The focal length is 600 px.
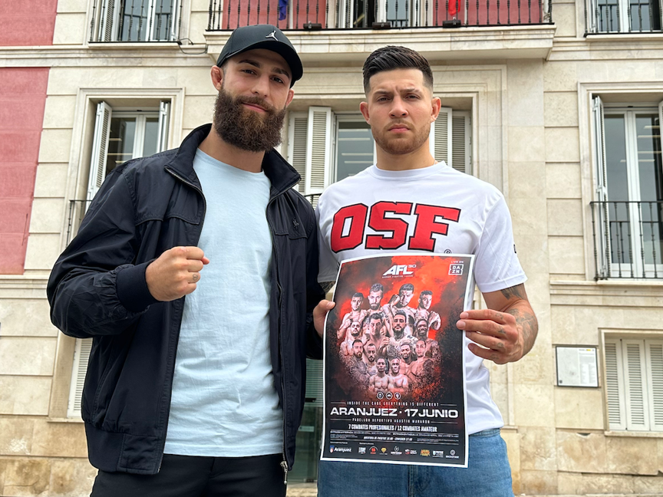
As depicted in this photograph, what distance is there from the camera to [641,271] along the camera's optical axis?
337 inches

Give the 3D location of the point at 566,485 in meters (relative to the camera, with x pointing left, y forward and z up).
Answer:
(-3.10, 7.74, -3.12)

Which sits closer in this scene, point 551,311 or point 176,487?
point 176,487

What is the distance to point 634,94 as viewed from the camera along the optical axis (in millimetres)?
8770

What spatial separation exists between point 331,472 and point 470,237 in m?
0.97

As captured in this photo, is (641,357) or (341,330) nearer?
(341,330)

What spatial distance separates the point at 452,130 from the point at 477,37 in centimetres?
140

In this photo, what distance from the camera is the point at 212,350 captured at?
2.08 metres

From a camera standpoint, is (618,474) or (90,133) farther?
(90,133)

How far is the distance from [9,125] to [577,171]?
887 cm

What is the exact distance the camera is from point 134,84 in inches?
380

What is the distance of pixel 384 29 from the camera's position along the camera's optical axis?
903 cm

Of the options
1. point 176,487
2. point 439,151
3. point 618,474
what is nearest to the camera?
point 176,487

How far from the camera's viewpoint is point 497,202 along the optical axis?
7.44 feet

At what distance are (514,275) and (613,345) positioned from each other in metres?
7.11

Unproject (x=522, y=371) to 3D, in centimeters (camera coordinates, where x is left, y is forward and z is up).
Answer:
(-261, 804, -168)

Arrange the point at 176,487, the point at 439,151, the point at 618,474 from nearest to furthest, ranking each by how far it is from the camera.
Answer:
the point at 176,487
the point at 618,474
the point at 439,151

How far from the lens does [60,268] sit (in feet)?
6.56

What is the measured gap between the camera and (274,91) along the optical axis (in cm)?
245

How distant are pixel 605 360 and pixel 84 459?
750cm

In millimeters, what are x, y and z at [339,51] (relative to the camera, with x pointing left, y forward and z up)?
(-126, 9001, 2981)

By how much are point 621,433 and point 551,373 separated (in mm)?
1163

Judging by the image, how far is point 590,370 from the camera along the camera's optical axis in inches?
314
